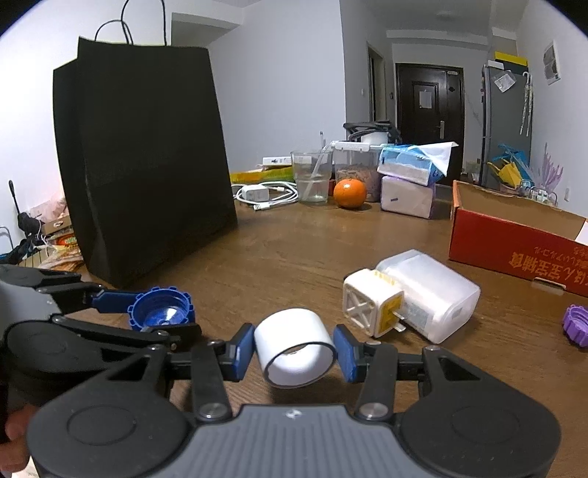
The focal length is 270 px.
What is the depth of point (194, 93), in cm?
33.9
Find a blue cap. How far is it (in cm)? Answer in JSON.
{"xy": [160, 313], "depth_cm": 19.6}
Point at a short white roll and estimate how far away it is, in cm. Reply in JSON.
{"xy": [294, 342], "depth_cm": 11.7}
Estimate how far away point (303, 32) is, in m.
2.134
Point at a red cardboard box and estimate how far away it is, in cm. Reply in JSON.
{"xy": [515, 246], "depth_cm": 25.7}
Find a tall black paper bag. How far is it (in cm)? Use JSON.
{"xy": [147, 166], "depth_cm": 29.8}
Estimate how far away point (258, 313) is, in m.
0.250
